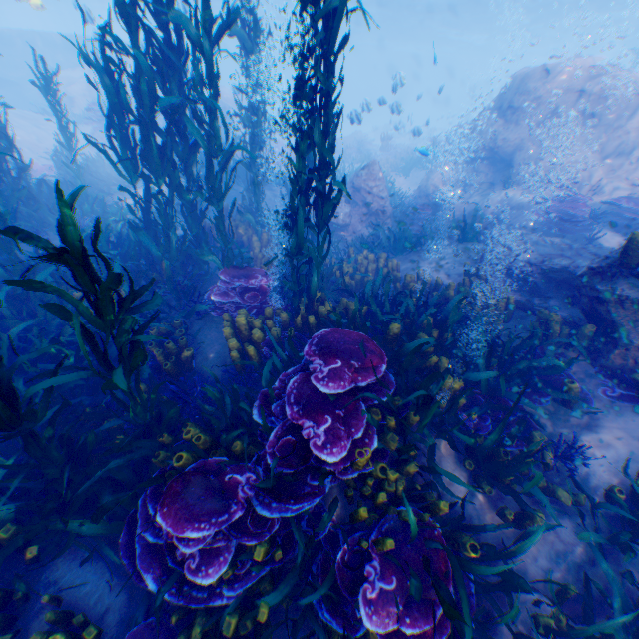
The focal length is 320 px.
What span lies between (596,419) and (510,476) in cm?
175

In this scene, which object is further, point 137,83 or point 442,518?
point 137,83

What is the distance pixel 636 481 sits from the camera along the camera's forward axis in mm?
3439

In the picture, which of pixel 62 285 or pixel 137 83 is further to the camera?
pixel 62 285

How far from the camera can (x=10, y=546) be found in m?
2.90

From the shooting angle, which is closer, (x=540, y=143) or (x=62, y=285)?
(x=62, y=285)

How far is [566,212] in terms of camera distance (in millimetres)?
8867

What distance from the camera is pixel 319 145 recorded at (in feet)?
13.3

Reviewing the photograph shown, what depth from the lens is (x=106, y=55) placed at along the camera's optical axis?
16.5ft

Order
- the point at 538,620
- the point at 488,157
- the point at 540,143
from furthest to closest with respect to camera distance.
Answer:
the point at 488,157
the point at 540,143
the point at 538,620

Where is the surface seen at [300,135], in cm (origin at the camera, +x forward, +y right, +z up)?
(403, -25, 232)

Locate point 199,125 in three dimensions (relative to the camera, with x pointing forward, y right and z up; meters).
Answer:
(5.39, -2.03, 3.27)

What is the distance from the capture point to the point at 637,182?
9695 millimetres

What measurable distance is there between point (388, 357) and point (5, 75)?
36.9 m

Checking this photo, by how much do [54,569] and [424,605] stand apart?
12.1 feet

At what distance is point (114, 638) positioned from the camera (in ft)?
9.98

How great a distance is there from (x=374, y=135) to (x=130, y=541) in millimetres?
46074

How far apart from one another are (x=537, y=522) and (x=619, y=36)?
2379 inches

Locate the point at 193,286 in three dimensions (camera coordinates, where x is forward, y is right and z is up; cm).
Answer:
(641, -253, 67)

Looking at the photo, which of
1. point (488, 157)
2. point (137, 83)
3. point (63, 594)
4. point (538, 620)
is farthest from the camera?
point (488, 157)

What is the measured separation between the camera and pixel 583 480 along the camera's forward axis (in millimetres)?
3906

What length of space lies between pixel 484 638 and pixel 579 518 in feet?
5.80

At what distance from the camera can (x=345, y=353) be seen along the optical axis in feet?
12.1
